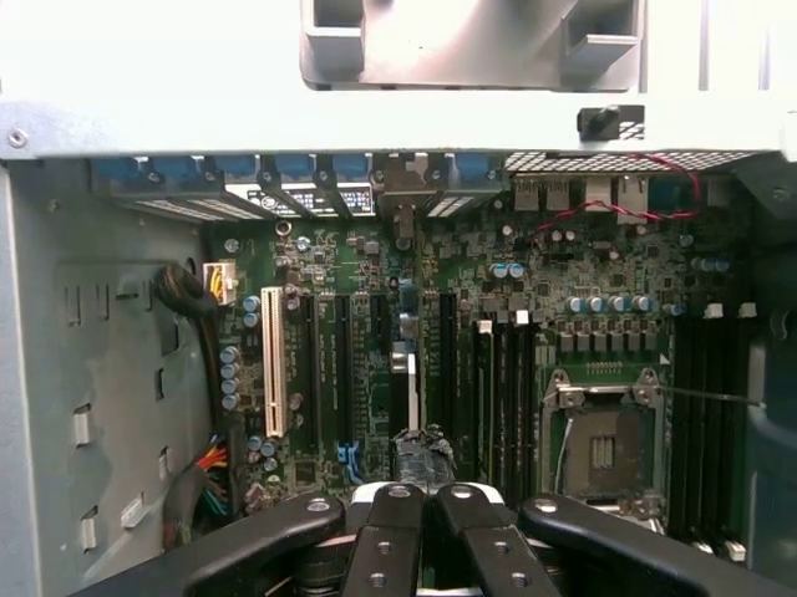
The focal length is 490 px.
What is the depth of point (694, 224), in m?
0.292
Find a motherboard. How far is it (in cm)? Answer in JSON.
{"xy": [511, 326], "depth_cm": 28.6}
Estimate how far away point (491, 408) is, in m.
0.292
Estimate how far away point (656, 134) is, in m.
0.140
